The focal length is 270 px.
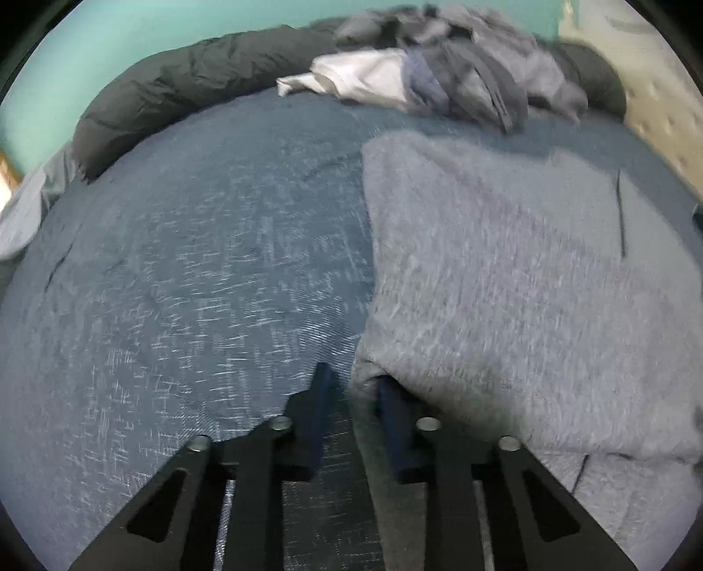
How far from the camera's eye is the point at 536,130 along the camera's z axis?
0.316m

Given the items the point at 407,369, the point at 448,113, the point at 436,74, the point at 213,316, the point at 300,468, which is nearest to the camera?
the point at 300,468

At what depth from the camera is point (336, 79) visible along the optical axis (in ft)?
1.117

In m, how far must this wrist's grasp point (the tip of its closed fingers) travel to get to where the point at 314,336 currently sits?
0.029

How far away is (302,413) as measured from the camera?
0.278ft

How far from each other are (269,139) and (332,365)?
30.0 cm

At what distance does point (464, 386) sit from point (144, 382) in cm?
18.8

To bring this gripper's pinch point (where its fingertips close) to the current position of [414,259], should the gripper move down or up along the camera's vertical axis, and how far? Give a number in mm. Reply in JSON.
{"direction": "up", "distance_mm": 55}

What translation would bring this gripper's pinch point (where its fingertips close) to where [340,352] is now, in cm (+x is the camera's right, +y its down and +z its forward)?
(-0.6, -0.6, 0.9)

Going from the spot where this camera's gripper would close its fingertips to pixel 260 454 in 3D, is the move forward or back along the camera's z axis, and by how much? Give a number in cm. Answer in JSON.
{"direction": "back", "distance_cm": 6.9}

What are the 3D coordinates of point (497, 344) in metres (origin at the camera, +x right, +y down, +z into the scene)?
(0.076, 0.024, 0.126)

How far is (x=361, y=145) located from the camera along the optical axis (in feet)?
0.869

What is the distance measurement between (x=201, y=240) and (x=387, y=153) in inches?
6.57

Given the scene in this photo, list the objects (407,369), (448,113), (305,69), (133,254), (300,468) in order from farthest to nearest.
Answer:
(305,69) > (448,113) > (133,254) > (407,369) > (300,468)

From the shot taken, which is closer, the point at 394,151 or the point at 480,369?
the point at 480,369

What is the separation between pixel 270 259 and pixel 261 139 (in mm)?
224

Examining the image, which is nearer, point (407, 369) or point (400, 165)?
point (407, 369)

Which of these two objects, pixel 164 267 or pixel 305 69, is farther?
pixel 305 69

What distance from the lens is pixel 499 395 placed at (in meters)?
0.112

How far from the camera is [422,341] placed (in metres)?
0.121

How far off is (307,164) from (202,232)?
0.121 m

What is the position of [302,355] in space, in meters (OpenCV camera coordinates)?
(-0.027, 0.031, 0.140)

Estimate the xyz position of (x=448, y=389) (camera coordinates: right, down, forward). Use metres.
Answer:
(0.044, 0.042, 0.113)

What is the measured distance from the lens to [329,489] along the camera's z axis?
0.102 meters

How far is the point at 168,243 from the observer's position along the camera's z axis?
0.658 feet

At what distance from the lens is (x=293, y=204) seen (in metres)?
0.210

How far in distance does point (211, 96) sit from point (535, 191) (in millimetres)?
650
